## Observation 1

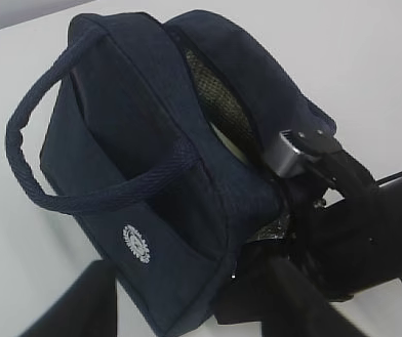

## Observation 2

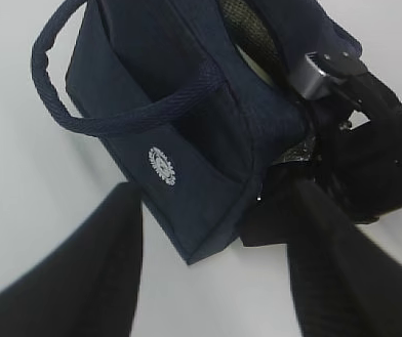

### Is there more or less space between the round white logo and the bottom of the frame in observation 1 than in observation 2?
Less.

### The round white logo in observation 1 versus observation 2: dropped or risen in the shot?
Dropped.

